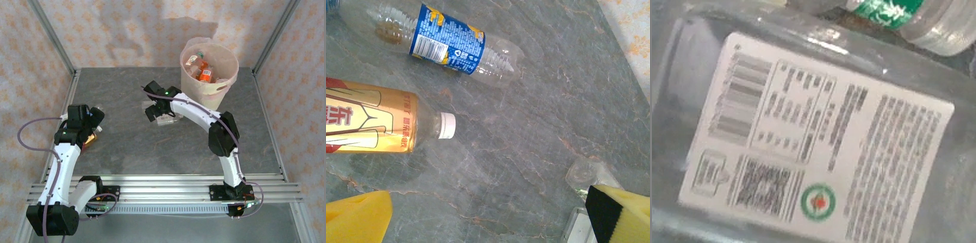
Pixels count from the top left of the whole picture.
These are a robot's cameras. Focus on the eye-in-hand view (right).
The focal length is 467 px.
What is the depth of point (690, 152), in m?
0.156
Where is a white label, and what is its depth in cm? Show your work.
Location: (826, 160)
Endpoints: (701, 115), (923, 188)
Size in pixels = √((923 - 701)² + (188 - 115)²) = 234 px
True size ≈ 8.4 cm
Depth = focal length · true size / size in pixels = 467 · 8.4 / 234 = 16.8 cm
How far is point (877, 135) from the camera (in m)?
0.165
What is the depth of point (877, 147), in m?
0.165
